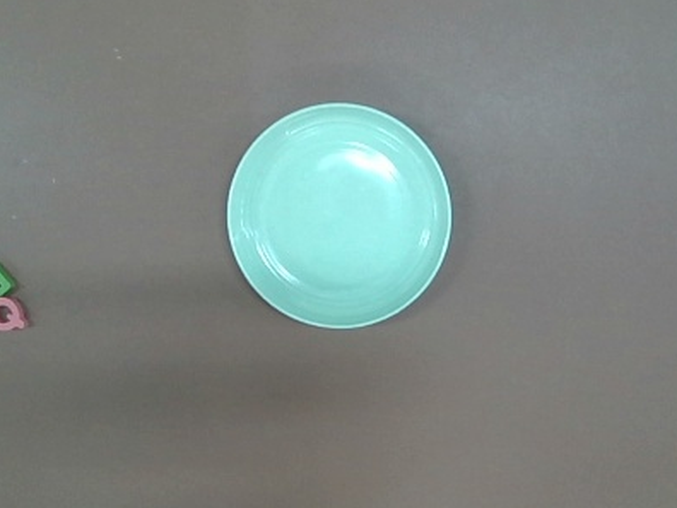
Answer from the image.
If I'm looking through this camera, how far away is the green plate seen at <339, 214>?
About 610 millimetres
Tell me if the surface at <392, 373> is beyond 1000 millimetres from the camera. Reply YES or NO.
NO
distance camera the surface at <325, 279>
About 617 millimetres
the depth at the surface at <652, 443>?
About 615 millimetres
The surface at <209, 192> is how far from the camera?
About 619 millimetres
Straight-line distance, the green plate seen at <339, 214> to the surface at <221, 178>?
About 113 millimetres
